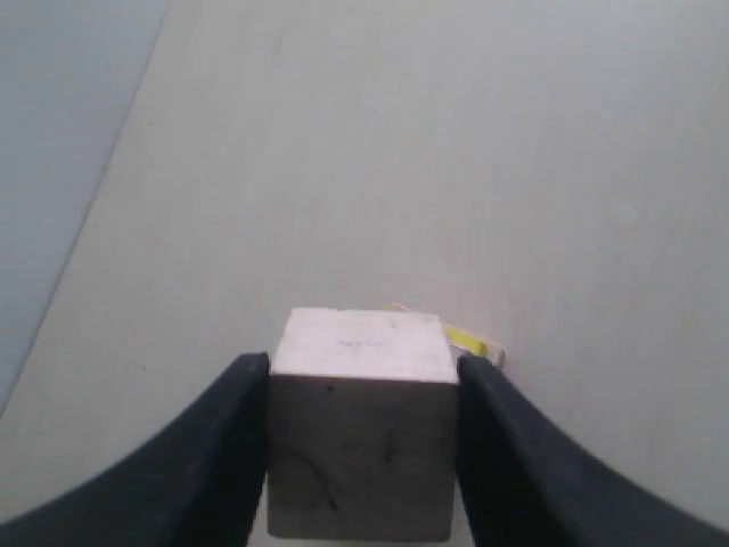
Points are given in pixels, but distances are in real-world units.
### distance from the point at 709,171 to the point at 254,316?
About 379 millimeters

### Looking at this photo, is the point at 395,154 or the point at 235,446 farther from where the picture was taken?
The point at 395,154

### Measure the point at 345,34 to the point at 235,446, straight line.
About 498 millimeters

### Where along the depth axis is the point at 440,372, counting from the camera?
About 113 millimeters

